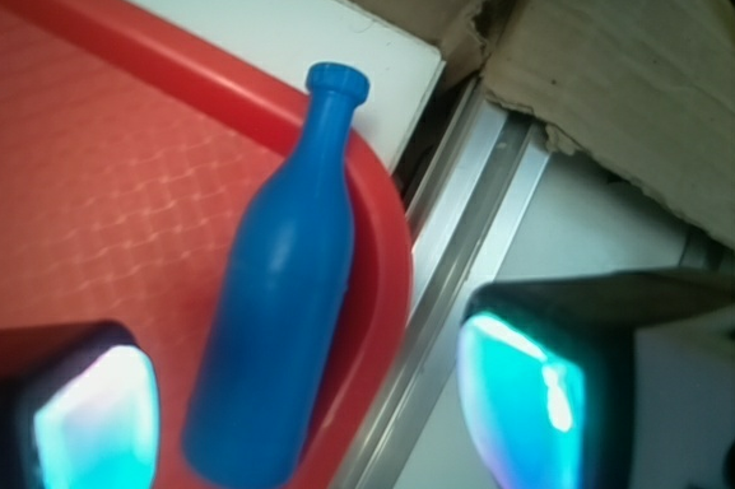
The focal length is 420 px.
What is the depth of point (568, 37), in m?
0.137
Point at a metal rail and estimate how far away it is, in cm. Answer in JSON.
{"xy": [461, 269], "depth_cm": 13.0}
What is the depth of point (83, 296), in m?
0.129
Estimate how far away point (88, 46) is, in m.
0.134
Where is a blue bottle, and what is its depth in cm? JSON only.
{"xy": [283, 296], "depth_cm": 10.1}
